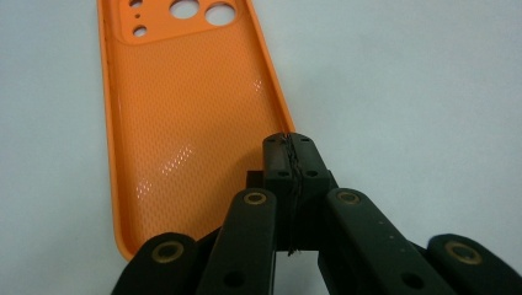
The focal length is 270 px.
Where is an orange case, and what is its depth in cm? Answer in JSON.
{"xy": [196, 106], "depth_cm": 12.2}
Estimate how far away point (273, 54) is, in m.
0.135
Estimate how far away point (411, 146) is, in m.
0.116
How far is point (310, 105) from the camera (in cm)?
12.4
